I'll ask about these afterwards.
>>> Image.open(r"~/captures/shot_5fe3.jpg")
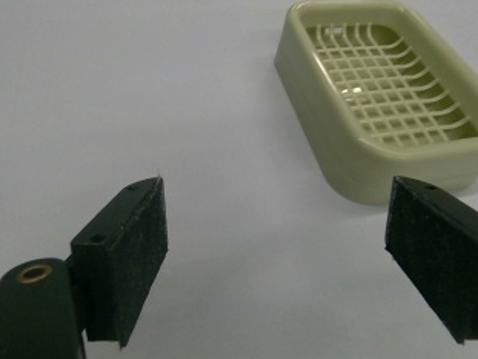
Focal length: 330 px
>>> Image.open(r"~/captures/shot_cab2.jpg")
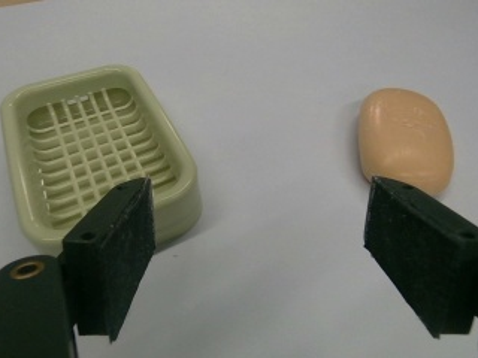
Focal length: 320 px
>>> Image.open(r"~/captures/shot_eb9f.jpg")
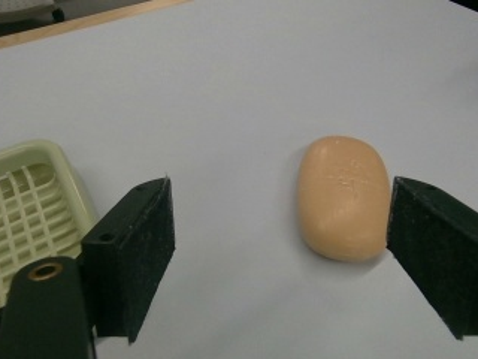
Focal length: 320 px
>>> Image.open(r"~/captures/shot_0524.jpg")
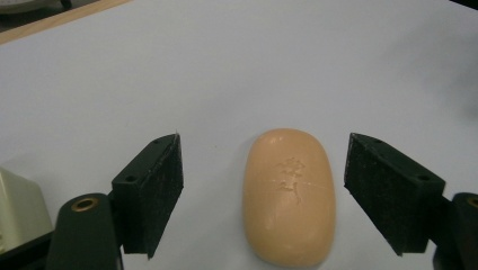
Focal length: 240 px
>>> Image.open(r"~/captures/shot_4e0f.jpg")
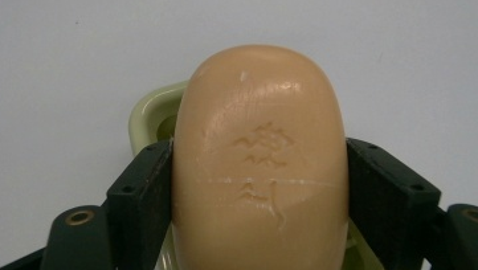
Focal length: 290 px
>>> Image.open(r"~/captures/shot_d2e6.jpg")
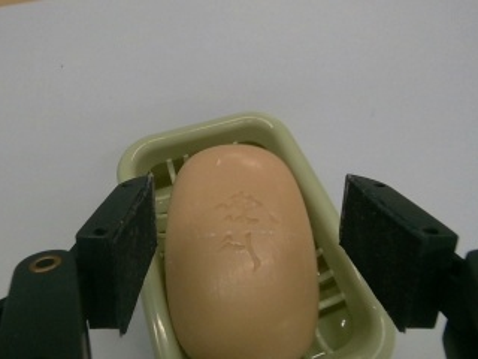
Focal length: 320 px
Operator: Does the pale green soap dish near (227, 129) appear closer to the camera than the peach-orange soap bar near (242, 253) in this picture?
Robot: nope
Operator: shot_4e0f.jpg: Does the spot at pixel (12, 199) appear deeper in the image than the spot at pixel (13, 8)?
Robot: nope
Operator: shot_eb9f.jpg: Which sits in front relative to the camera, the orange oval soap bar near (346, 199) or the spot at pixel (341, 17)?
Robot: orange oval soap bar near (346, 199)
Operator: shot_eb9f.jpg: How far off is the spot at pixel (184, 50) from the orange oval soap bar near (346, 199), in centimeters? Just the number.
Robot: 23.6
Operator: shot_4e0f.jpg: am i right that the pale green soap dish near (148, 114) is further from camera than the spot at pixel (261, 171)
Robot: yep
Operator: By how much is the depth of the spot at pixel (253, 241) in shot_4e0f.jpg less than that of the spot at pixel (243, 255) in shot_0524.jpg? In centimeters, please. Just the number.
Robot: 7.5
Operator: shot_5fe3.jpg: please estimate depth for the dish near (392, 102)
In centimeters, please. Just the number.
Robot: 17.3
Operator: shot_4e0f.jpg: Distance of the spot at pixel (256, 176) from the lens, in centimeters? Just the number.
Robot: 7.7
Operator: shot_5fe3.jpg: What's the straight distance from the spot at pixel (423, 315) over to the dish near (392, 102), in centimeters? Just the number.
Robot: 10.4
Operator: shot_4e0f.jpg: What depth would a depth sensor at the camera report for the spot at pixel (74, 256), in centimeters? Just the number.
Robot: 5.2
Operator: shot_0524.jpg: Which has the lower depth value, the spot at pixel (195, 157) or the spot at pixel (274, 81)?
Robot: spot at pixel (195, 157)
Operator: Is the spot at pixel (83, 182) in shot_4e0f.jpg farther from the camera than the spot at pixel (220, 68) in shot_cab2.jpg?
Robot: nope
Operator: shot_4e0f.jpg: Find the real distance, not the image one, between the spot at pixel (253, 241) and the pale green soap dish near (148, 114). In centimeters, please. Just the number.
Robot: 8.3
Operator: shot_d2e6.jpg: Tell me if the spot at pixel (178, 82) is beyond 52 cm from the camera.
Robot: nope
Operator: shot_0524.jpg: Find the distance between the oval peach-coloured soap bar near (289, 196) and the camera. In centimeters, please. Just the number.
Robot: 14.3
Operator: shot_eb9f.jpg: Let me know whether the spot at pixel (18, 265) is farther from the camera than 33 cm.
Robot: nope
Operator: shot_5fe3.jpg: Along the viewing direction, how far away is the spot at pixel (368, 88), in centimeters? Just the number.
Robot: 18.4
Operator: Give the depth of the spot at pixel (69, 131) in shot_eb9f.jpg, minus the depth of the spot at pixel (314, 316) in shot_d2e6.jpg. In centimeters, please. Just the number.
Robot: 14.1
